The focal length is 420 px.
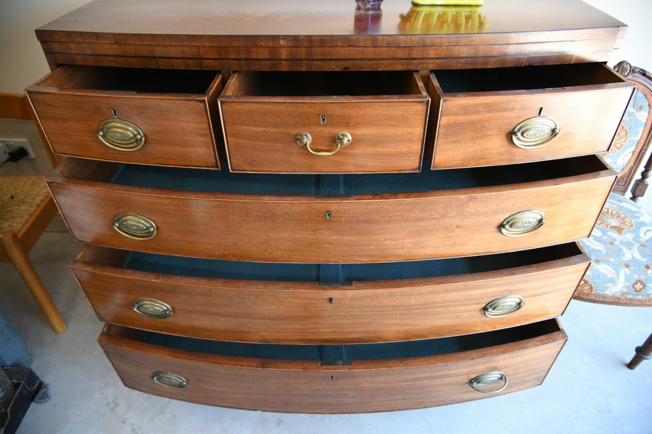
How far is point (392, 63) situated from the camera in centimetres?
70

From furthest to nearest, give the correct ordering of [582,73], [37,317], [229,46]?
[37,317]
[582,73]
[229,46]

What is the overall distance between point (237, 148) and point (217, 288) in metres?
0.30

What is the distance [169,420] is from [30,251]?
3.31ft

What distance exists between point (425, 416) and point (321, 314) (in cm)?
56

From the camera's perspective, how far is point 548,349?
0.98 m

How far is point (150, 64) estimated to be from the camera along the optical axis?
0.72 m

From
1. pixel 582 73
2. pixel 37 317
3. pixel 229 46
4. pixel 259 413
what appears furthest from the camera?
pixel 37 317

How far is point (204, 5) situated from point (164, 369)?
0.82 metres

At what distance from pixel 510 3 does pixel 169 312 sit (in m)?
0.98

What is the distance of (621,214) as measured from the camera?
1202 millimetres

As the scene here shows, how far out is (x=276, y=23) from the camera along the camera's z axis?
29.1 inches

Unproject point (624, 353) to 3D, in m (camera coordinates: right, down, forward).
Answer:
(0.95, 0.43, 1.33)

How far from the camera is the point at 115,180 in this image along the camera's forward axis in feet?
3.09

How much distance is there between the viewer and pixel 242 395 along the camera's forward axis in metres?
1.02

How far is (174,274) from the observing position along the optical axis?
99 centimetres

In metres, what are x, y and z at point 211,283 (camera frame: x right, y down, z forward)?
(-0.23, 0.13, 0.84)

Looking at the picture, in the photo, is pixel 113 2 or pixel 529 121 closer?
pixel 529 121

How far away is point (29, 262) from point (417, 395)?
116 cm

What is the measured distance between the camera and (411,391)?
1013 mm

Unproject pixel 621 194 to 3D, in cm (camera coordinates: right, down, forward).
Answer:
(92, -7, 131)

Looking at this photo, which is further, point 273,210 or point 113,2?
point 113,2

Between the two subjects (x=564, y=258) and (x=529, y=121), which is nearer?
(x=529, y=121)
